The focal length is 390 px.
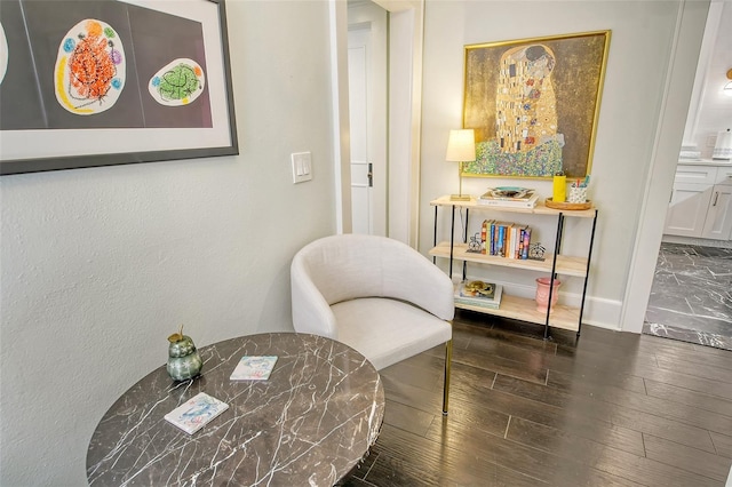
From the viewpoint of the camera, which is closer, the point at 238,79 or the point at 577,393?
the point at 238,79

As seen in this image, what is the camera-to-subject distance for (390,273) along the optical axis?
192 centimetres

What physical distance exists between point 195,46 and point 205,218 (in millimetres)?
554

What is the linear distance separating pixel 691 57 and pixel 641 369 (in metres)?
1.72

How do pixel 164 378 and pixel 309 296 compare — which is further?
pixel 309 296

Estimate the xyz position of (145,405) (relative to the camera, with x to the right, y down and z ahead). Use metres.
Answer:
(-0.58, 0.42, 1.01)

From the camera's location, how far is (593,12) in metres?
2.31

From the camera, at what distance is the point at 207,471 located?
833 millimetres

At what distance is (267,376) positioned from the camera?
1129mm

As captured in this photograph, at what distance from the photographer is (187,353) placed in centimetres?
110

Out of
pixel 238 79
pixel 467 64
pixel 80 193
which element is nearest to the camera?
pixel 80 193

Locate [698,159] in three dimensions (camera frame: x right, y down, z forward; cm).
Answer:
(354, -90, 412)

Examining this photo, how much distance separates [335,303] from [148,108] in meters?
1.14

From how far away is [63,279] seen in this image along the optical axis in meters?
0.98

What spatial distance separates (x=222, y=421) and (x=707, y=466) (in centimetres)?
189

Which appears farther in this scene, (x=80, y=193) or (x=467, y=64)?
(x=467, y=64)

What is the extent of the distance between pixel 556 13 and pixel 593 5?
7.7 inches

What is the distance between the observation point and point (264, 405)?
1.03 metres

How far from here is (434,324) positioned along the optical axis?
1704mm

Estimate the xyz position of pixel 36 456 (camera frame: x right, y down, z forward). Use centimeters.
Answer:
(-83, 53, 97)

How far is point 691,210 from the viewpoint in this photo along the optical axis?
411 cm

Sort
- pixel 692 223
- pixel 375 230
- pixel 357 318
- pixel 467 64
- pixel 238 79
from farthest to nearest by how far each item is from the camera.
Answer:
pixel 692 223 → pixel 375 230 → pixel 467 64 → pixel 357 318 → pixel 238 79

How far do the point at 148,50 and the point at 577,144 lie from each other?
241 cm
